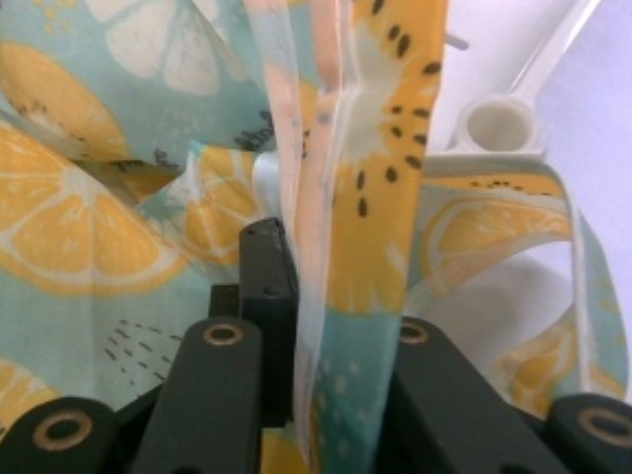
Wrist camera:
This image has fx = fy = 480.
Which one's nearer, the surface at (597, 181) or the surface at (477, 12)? surface at (597, 181)
